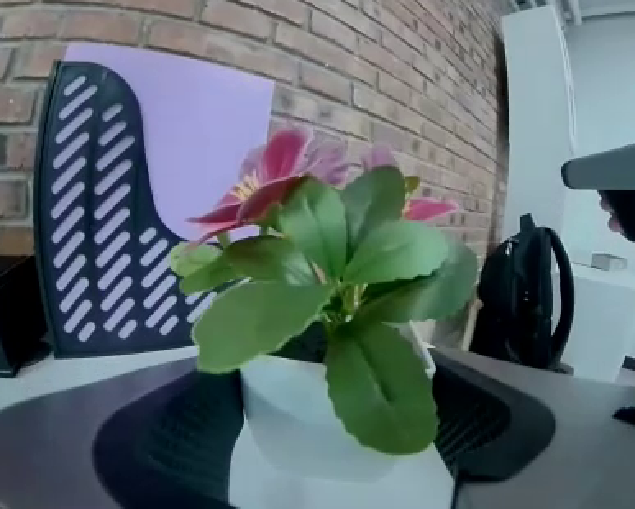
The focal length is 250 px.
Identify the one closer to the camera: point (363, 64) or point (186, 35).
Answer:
point (186, 35)
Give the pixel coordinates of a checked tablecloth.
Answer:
not in this picture
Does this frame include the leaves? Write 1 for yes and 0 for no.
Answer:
1
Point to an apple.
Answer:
apple not visible
